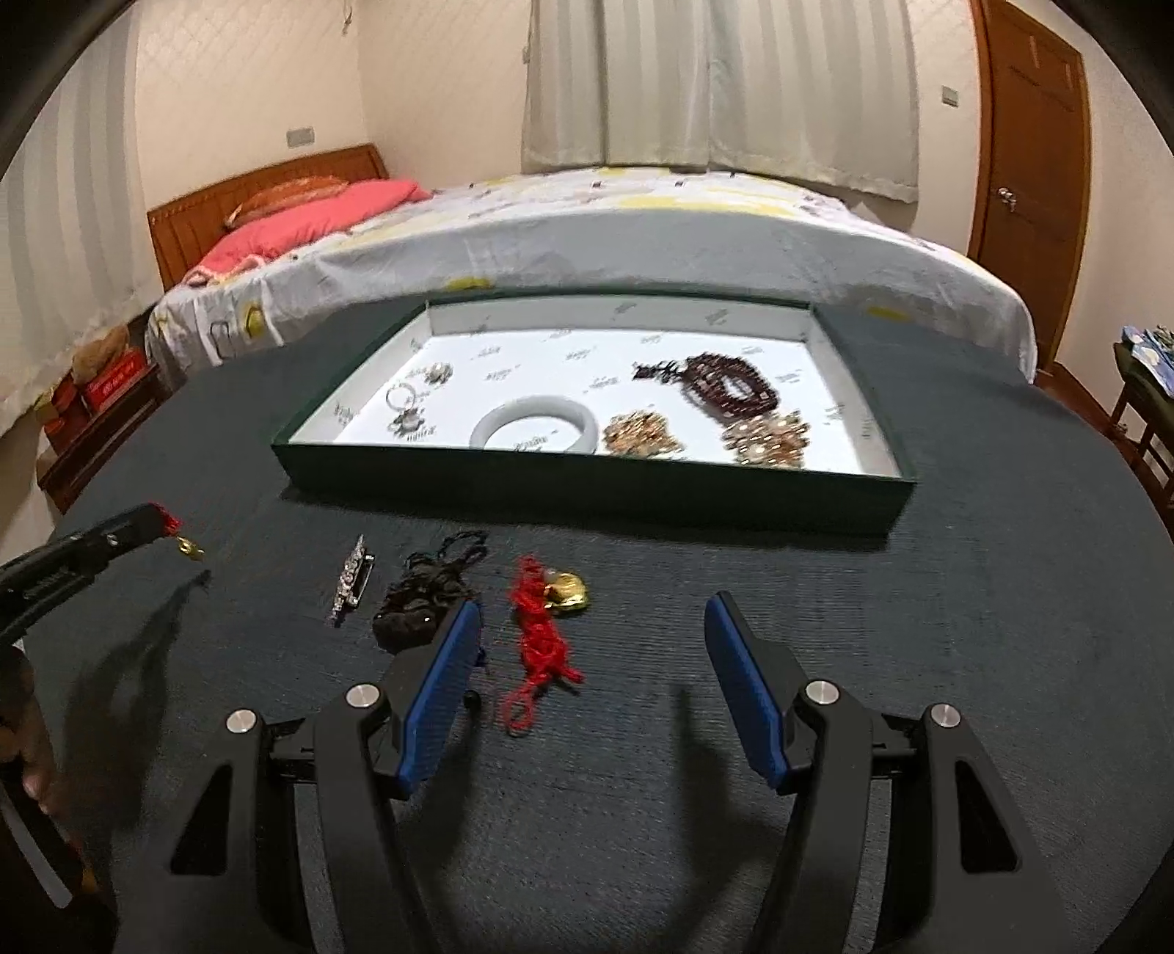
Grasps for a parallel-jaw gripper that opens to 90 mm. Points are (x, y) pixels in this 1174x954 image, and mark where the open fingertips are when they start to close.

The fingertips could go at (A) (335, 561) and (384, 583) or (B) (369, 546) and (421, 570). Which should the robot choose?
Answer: A

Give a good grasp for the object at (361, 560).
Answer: [[330, 578], [382, 583]]

